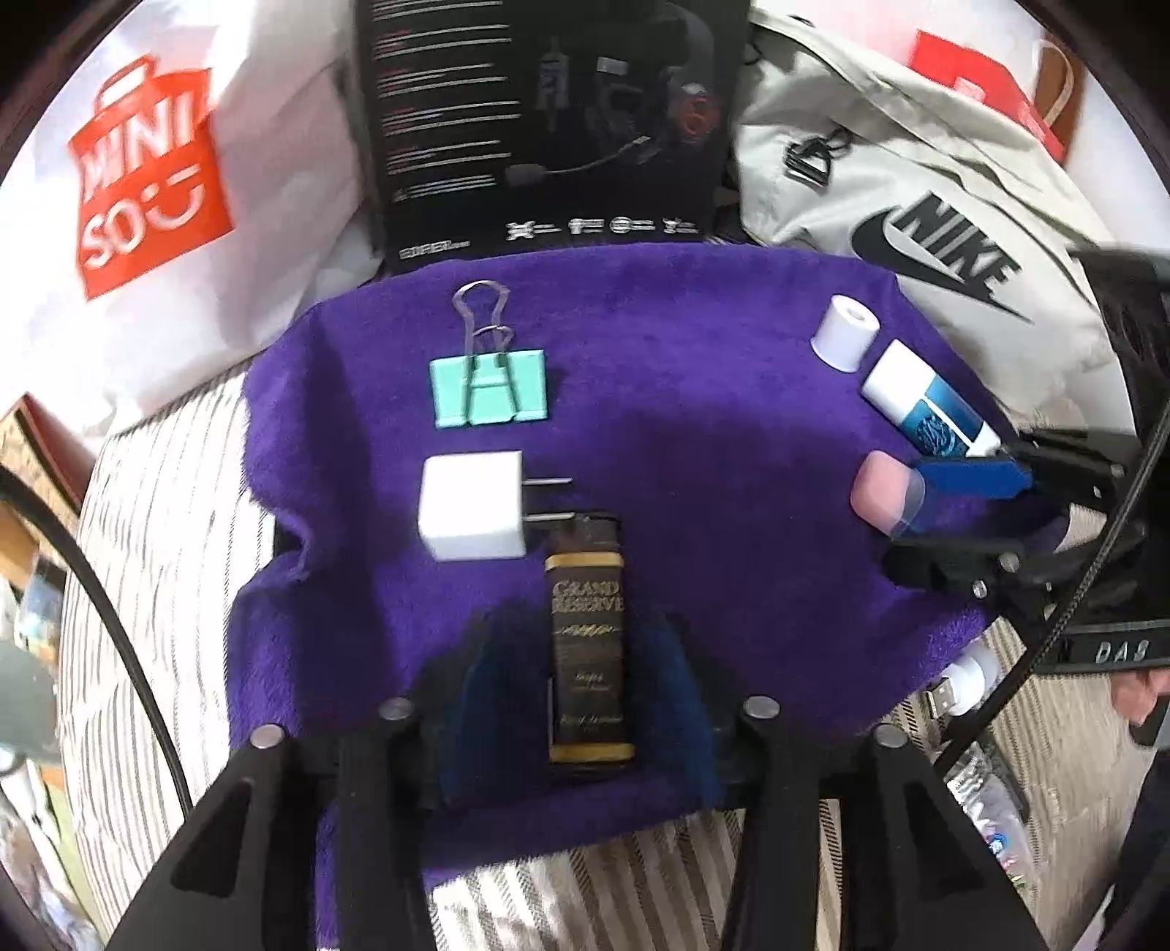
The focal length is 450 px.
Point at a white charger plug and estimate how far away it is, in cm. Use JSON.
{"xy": [472, 504], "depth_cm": 12.2}
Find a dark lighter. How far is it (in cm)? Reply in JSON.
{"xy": [589, 644], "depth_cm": 11.9}
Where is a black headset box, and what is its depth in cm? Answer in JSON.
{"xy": [549, 125], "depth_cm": 17.2}
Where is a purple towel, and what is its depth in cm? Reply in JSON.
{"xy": [695, 381], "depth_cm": 18.6}
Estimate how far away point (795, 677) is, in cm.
12.3
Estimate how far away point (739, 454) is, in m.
0.167
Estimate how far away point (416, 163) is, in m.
0.172
